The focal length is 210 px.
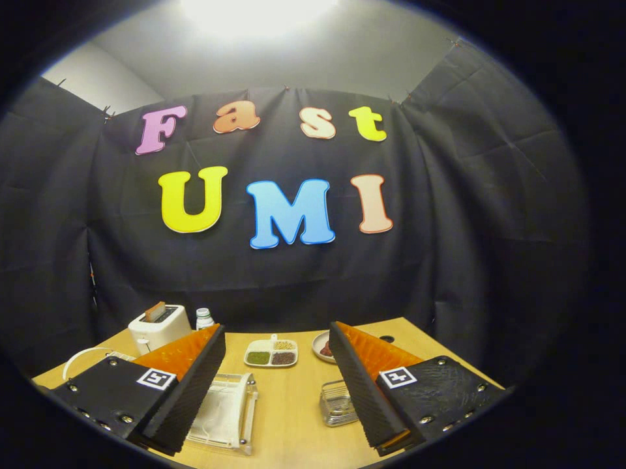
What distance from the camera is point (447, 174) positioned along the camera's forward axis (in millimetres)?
845

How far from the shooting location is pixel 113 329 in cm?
58.4

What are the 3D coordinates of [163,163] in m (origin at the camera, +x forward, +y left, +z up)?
(0.732, 0.649, 0.378)

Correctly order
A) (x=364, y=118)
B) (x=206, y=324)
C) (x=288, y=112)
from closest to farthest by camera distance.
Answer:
(x=206, y=324) → (x=288, y=112) → (x=364, y=118)

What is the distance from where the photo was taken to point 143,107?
0.693m

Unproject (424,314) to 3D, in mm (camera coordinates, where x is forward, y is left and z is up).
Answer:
(880, -565, -433)

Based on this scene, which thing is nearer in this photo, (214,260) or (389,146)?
(214,260)

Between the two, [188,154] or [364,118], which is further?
[364,118]

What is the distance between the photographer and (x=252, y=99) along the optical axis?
0.856 m

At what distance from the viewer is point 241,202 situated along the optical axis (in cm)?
81.1

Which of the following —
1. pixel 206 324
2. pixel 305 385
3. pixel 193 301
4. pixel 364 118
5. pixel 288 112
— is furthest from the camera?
pixel 364 118

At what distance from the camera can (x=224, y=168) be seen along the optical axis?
2.637 ft

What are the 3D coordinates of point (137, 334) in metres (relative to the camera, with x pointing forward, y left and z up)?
(0.335, 0.425, -0.287)

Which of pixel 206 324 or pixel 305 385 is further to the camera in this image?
pixel 206 324

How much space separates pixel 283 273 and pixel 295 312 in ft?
0.648

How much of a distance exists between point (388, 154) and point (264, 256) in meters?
0.851

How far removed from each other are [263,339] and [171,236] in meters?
0.580

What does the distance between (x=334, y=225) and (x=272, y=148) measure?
1.551 feet

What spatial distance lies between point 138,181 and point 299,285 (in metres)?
0.902

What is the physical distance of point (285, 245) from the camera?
0.842 m

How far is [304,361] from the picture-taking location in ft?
1.593

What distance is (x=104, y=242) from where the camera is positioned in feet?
2.039

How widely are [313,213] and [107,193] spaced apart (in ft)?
3.269
